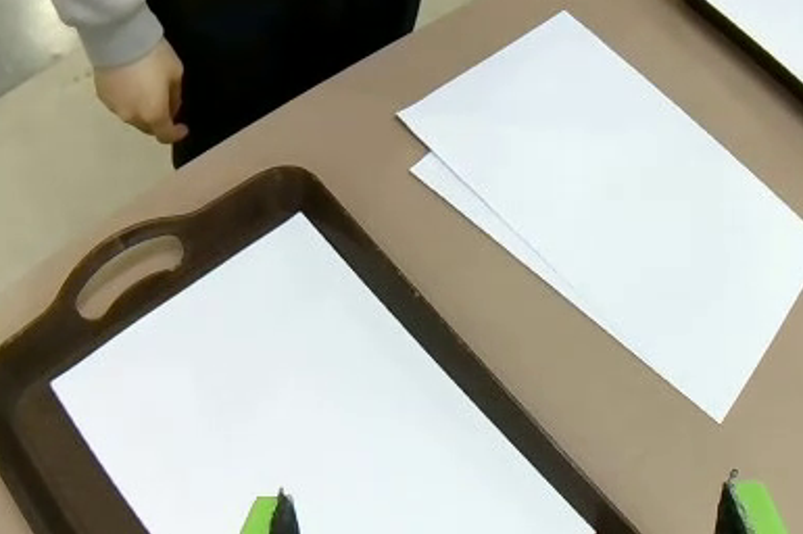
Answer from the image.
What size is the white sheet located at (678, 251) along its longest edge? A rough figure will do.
33 centimeters
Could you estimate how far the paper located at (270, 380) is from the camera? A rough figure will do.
46 centimeters
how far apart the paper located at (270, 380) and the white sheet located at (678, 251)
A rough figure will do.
32 centimeters
